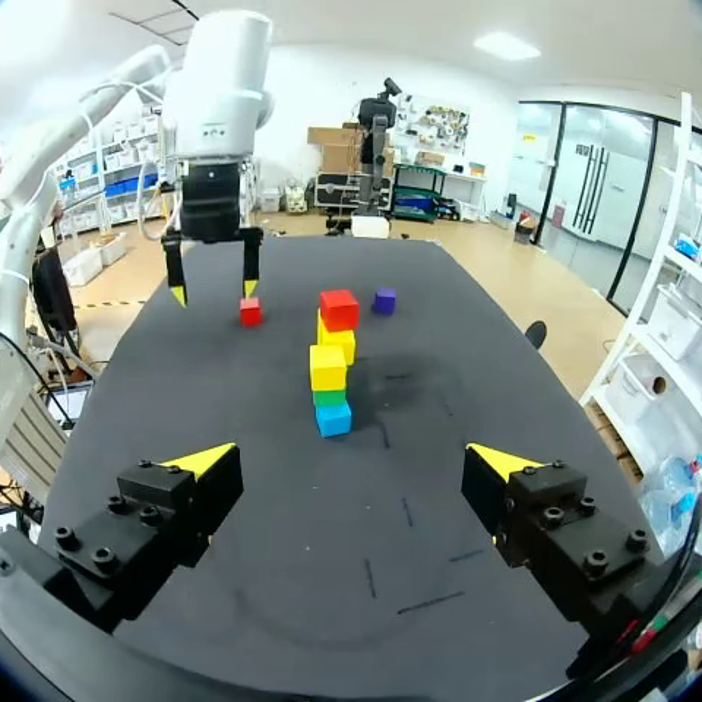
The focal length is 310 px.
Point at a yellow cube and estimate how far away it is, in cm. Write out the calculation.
Pixel: (326, 359)
Edges: (328, 345), (328, 389)
Size in the image = 389 - 345 = 44 px
True size ~ 4.0 cm
Depth = focal length * true size / size in the image = 310 * 4.0 / 44 = 28.2 cm
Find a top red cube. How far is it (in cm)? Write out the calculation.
Pixel: (340, 306)
Edges: (340, 290), (340, 331)
Size in the image = 331 - 290 = 41 px
True size ~ 4.0 cm
Depth = focal length * true size / size in the image = 310 * 4.0 / 41 = 30.2 cm
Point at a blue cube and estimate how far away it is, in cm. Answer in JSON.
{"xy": [332, 417], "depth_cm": 29.2}
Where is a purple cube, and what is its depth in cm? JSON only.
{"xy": [385, 303], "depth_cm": 50.1}
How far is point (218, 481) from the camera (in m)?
0.082
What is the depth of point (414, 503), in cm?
25.4
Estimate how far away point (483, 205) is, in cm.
448.6
